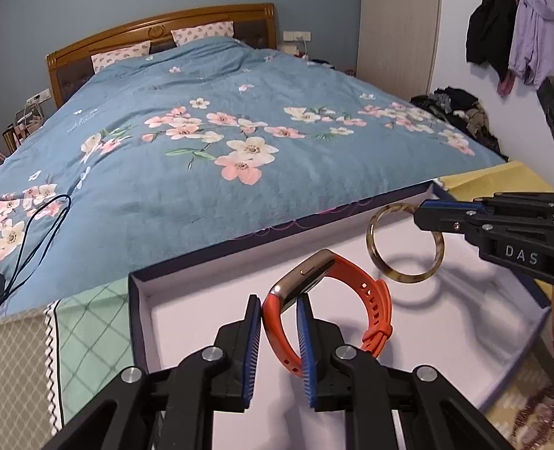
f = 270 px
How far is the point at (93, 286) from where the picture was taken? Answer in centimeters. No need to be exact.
That's 27 cm.

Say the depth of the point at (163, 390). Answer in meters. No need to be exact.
0.06 m or so.

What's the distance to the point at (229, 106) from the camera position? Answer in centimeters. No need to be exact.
About 73 cm.

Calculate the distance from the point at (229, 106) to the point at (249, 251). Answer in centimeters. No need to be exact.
roughly 66 cm

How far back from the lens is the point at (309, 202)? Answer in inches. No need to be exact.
Around 16 in.

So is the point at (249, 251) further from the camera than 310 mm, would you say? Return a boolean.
False

